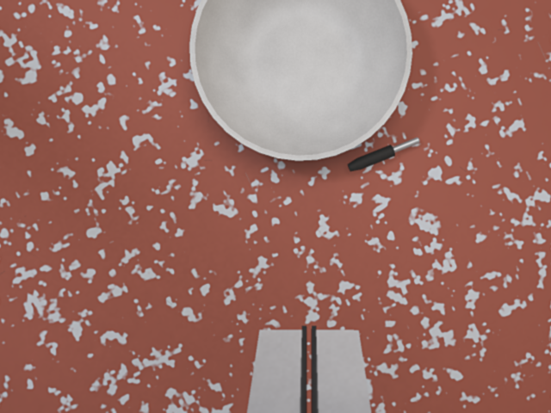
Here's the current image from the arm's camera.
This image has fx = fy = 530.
What's the z-distance of the bowl at (300, 70) from the camera?
a: 0.075 m
b: 0.158 m
c: 0.336 m
d: 0.713 m
c
What's the depth of the plug at (380, 155) in this frame?
a: 0.183 m
b: 0.330 m
c: 0.056 m
d: 0.102 m
b
What's the distance from my viewpoint to the point at (432, 70)?
a: 0.178 m
b: 0.095 m
c: 0.337 m
c
I need to know if the point at (8, 281) is closer than 0.6 m to the camera.
a: No
b: Yes
b
What's the distance from my viewpoint to the point at (432, 85)?
a: 0.145 m
b: 0.514 m
c: 0.221 m
d: 0.337 m
d
In this picture, how far from the camera is the point at (166, 146)?
a: 0.158 m
b: 0.743 m
c: 0.343 m
d: 1.609 m
c
Where along the depth axis is the point at (87, 33), counting from the camera?
a: 0.163 m
b: 1.559 m
c: 0.734 m
d: 0.346 m
d
Say whether the point at (213, 315) is located less than 0.2 m from the camera that shot this.
a: Yes
b: No
b
